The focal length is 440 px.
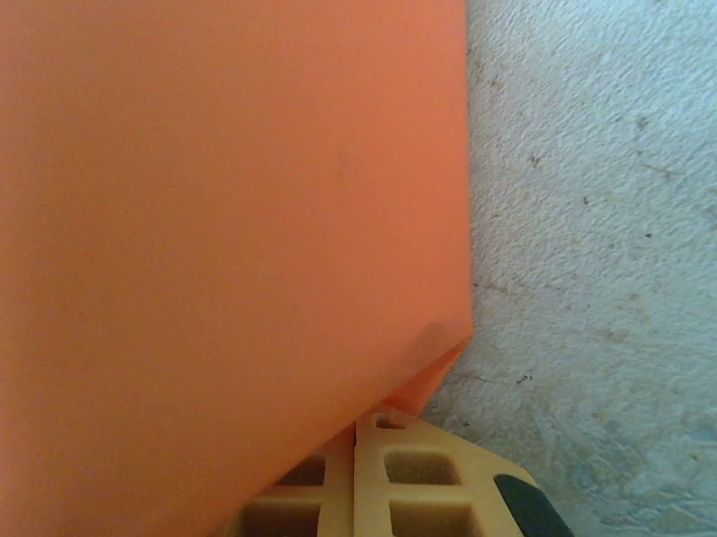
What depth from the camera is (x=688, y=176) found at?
0.198 feet

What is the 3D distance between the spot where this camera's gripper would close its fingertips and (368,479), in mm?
33

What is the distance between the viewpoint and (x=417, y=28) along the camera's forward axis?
0.062m

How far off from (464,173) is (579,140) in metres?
0.018

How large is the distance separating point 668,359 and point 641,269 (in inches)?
0.54

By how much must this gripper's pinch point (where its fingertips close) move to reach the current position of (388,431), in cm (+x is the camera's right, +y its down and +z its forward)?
(0.5, -0.7, -2.2)

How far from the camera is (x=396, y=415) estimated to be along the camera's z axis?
77 millimetres

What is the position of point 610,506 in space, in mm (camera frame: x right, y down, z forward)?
(41, 38, 70)

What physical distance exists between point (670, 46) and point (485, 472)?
6.5 cm

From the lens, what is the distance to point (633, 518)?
0.068 m

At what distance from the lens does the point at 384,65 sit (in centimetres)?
5.7

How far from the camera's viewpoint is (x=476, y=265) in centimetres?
7.9

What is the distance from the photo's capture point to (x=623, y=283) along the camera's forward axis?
66 mm

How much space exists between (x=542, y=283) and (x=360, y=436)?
38 millimetres

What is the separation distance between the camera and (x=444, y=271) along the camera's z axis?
0.229 ft

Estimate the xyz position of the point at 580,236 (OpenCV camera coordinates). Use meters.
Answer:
(0.035, -0.005, 0.069)

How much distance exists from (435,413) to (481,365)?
1.4 centimetres

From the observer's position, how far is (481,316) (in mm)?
79

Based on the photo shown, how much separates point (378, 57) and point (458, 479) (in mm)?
60

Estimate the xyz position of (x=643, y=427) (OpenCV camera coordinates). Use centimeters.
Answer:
(4.4, 2.5, 6.6)
